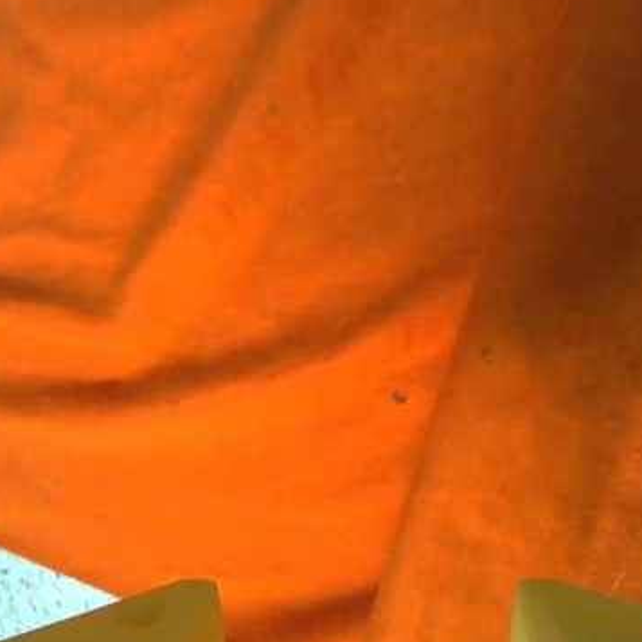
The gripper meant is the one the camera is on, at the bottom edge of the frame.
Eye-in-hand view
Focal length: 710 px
### Fingertips to the orange cloth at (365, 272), what's the distance? A rough figure will do. Tell me briefly.
The fingertips are 79 millimetres from the orange cloth.

